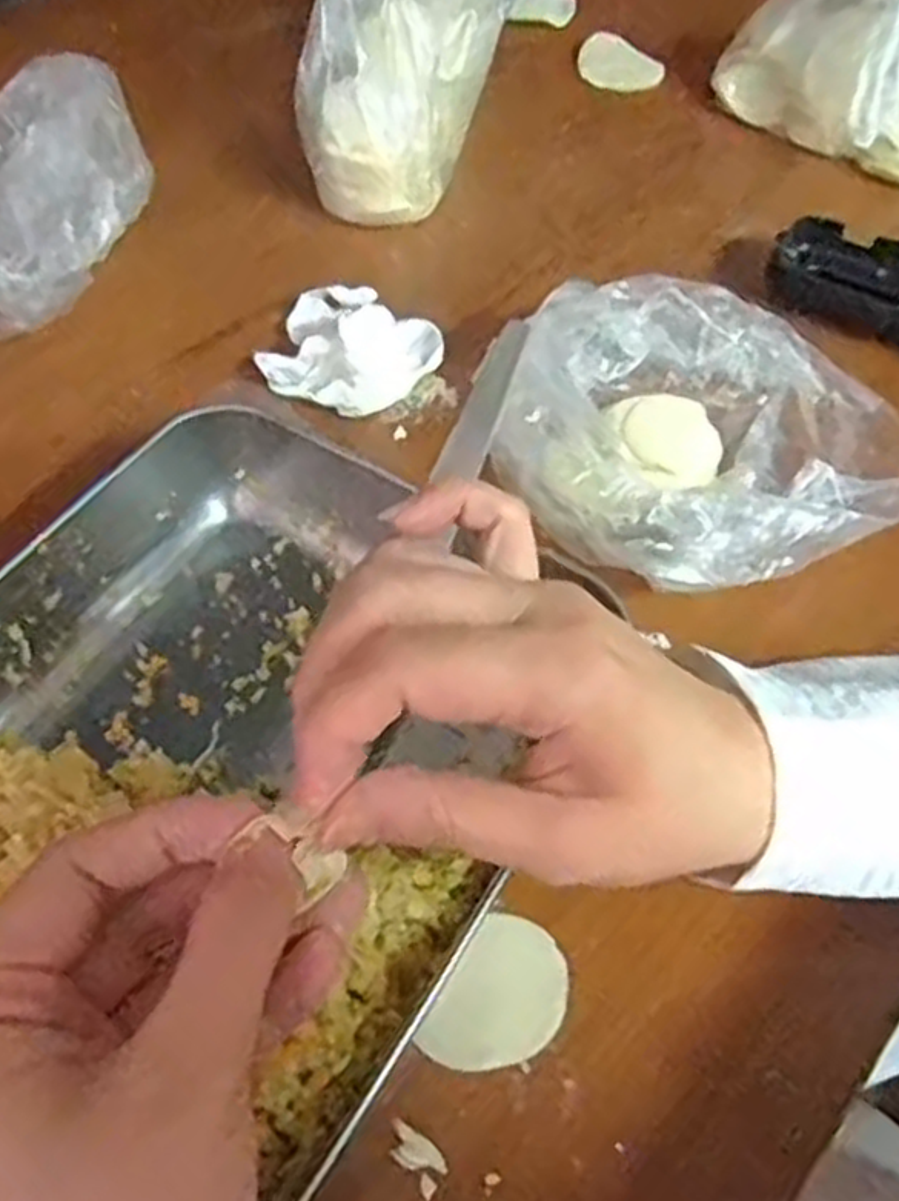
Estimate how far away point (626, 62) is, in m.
0.660
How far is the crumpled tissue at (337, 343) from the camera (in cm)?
47.1
